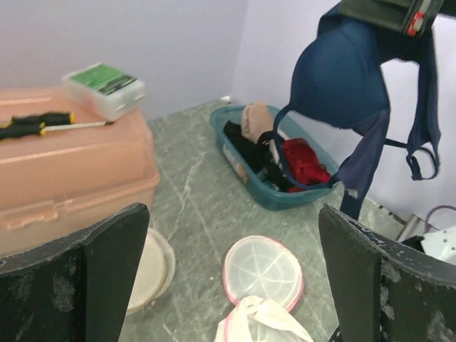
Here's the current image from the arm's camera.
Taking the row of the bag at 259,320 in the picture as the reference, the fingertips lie above it.
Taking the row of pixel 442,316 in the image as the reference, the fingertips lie above it.
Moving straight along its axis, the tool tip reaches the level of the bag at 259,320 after 4.4 cm.
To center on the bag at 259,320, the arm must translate right.
